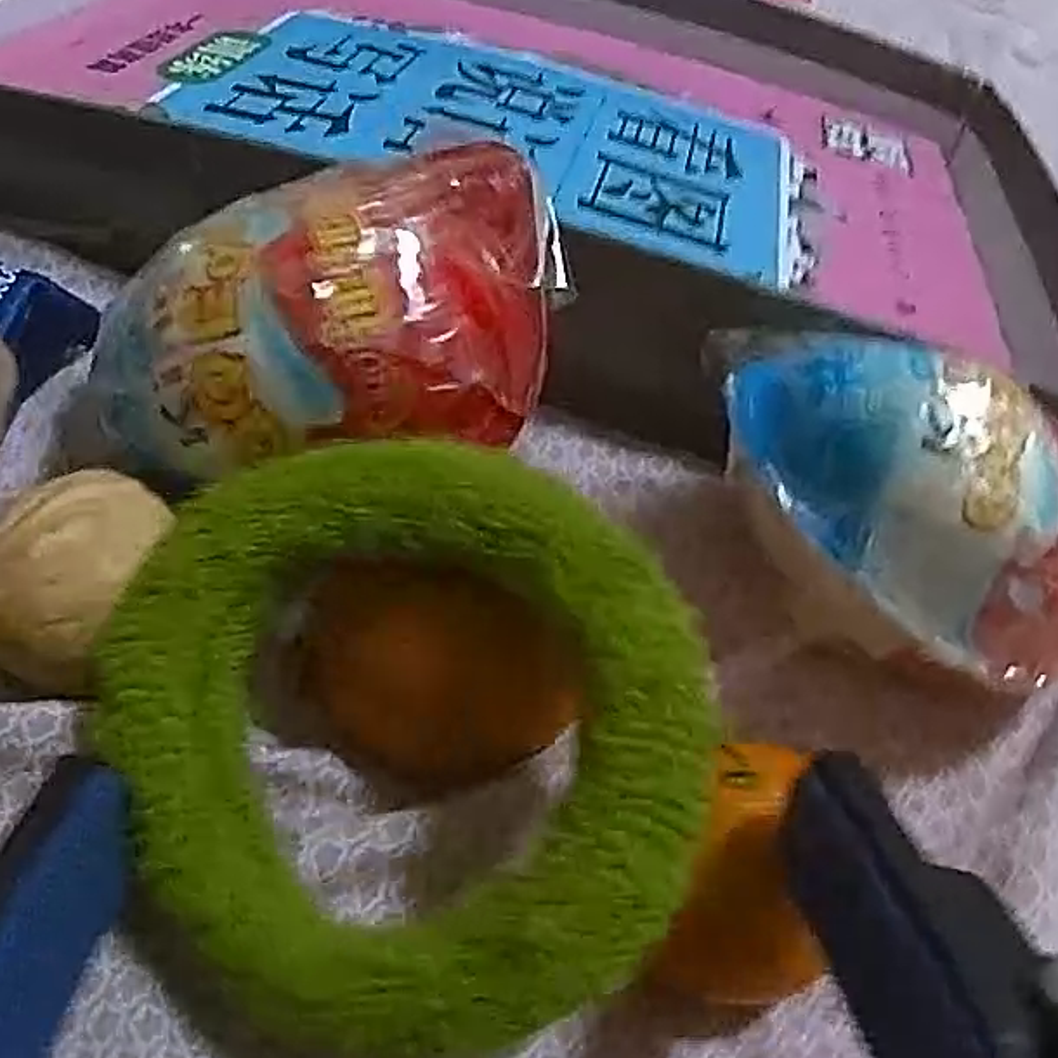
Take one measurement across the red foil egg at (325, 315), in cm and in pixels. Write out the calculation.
True size ~ 7.0 cm
Edge pixels: (97, 346), (563, 284)
Apparent size = sqrt((563 - 97)**2 + (346 - 284)**2) = 470 px
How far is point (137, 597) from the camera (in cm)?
12.2
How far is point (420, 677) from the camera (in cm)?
13.0
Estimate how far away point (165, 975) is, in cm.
11.2
